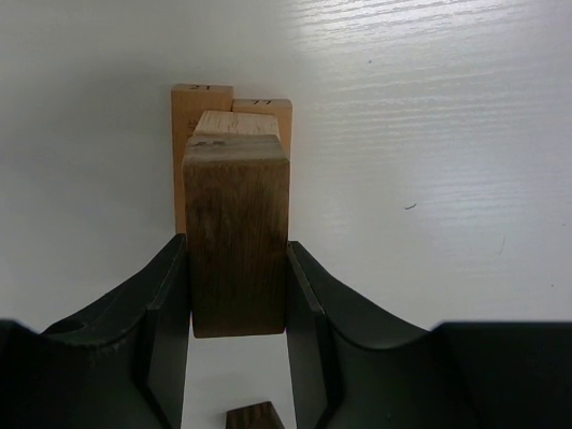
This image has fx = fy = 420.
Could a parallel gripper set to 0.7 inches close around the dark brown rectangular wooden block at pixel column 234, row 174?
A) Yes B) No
B
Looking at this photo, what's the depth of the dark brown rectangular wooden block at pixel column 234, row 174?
5 inches
